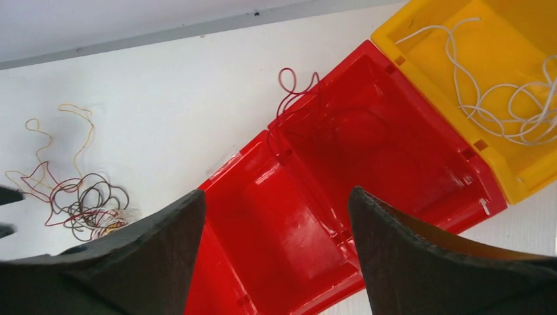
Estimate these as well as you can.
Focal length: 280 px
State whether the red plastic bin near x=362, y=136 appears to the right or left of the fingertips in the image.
right
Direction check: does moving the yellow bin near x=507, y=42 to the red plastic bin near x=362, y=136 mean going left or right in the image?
left
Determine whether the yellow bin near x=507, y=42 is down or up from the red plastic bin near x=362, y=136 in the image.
up
